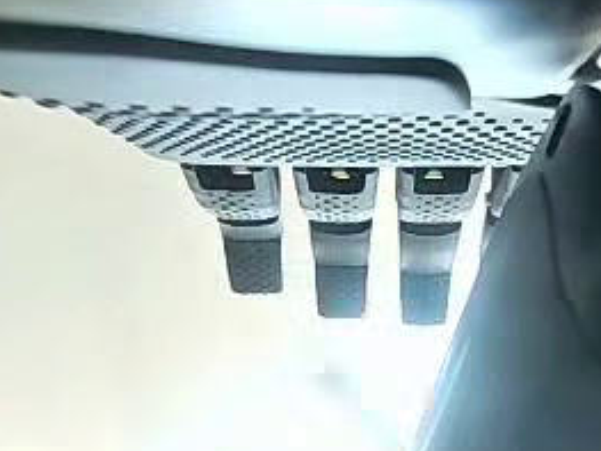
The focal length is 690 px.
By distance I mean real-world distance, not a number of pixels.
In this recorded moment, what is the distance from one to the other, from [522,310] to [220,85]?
0.037 metres

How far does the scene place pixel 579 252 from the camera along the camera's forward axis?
5.7 centimetres

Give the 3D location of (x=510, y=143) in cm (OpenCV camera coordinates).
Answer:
(2.6, -1.0, 8.3)

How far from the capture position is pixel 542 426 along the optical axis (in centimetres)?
6.1

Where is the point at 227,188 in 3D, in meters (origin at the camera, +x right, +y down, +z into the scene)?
(-0.013, -0.006, 0.131)

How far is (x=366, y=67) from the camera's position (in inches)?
2.56

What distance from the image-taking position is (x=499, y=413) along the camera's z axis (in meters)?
0.065

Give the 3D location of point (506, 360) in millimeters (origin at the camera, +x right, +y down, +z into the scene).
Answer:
(20, 13, 64)

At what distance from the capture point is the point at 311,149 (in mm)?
92

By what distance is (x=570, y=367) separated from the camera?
0.191 ft

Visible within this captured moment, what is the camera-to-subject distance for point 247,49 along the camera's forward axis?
64mm

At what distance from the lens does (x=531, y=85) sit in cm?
6.4

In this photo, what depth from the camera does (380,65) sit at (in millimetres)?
65
